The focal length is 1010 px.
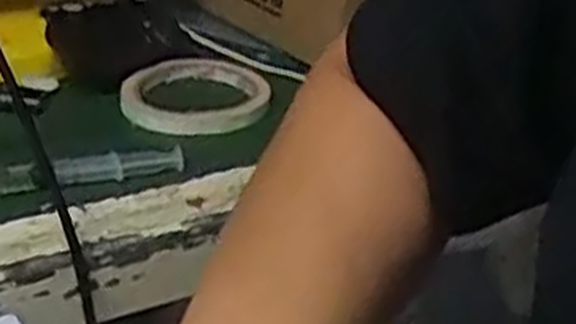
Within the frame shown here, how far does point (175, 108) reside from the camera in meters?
0.665

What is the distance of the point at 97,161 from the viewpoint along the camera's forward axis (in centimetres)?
57.3

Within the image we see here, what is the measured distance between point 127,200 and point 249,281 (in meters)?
0.221

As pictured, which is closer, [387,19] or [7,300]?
[387,19]

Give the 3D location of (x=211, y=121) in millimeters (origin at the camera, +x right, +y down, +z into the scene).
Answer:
(-49, -26, 653)

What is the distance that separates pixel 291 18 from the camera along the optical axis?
28.72 inches

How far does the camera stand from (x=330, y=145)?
375 millimetres

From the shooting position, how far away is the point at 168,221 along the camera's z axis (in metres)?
0.522

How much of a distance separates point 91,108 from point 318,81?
0.948ft

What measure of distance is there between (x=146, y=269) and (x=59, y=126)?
0.551 feet

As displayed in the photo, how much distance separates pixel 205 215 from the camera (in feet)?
1.744

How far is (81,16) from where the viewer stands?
27.44 inches

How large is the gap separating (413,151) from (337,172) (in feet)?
0.100

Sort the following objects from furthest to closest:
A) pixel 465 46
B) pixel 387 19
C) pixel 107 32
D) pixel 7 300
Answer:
pixel 107 32 > pixel 7 300 > pixel 387 19 > pixel 465 46

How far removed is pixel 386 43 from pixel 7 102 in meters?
0.353

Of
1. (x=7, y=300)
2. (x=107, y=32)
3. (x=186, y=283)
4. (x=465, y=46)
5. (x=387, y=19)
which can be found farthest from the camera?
(x=107, y=32)

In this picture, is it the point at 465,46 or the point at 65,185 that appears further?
the point at 65,185

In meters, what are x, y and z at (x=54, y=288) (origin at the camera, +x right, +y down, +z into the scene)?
(-0.115, 0.062, 0.490)

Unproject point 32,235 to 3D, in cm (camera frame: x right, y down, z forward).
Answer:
(-12.9, 3.7, 50.2)

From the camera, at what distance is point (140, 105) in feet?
2.168

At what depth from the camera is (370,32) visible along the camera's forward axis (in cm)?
39.0

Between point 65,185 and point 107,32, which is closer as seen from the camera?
point 65,185

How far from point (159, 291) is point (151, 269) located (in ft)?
0.052
